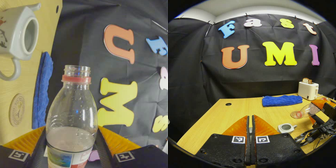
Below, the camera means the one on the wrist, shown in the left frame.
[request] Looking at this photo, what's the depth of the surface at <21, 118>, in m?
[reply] 0.290 meters.
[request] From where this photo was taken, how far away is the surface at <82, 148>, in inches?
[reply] 4.1 inches.
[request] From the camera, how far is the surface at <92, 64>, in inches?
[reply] 28.8 inches.
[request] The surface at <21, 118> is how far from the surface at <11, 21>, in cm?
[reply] 31.1 centimeters.
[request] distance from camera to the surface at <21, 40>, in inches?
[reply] 3.8 inches.
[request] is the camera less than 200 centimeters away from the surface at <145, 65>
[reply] Yes.
